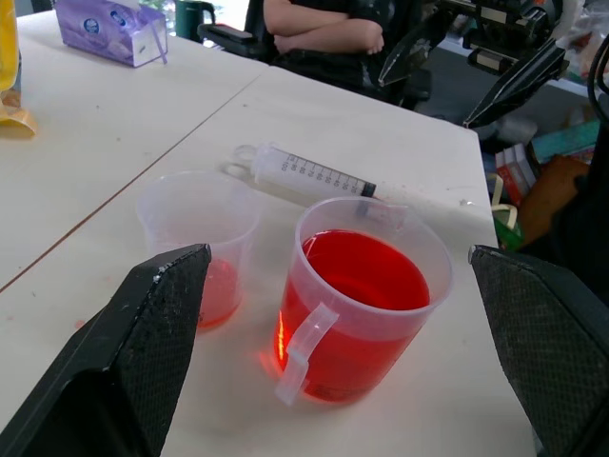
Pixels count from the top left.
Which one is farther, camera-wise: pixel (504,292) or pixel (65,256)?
pixel (65,256)
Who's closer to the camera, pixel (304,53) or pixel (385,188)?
pixel (385,188)
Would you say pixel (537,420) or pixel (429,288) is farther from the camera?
pixel (429,288)
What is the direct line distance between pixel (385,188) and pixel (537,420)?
0.403 m
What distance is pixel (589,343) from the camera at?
0.060 m
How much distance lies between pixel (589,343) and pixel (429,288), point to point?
0.170 m
